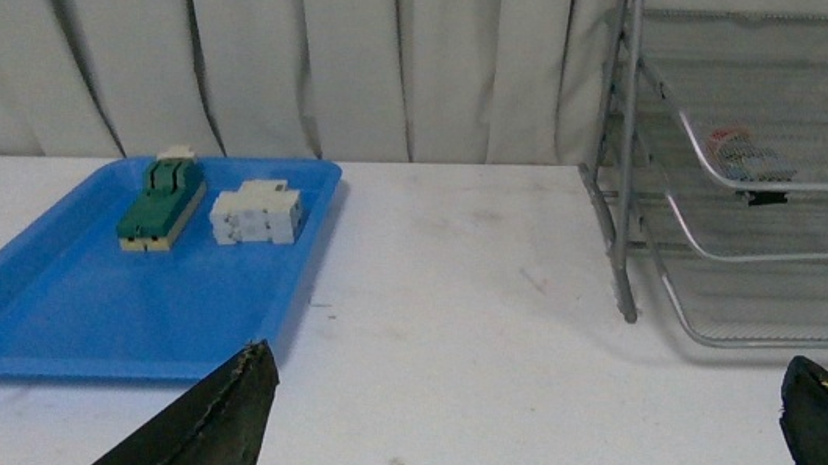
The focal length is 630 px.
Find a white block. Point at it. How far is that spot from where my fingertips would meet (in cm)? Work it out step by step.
Where the fingertips would meet: pixel (515, 350), depth ~ 10.2 cm
White block: pixel (255, 215), depth ~ 58.0 cm
Forward = object depth - fingertip depth = 58.0 - 10.2 = 47.8 cm
Right of the fingertips ~ -20.0 cm
Down from the fingertips ~ -2.5 cm
Straight-line distance = sqrt(forward**2 + right**2 + down**2) = sqrt(47.8**2 + (-20.0)**2 + (-2.5)**2) = 51.9 cm
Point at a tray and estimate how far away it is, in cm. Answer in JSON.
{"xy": [104, 306], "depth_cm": 52.2}
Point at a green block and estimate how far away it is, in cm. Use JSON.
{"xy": [158, 212], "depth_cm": 58.5}
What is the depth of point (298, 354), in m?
0.476
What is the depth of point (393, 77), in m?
0.680
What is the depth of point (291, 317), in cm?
51.3
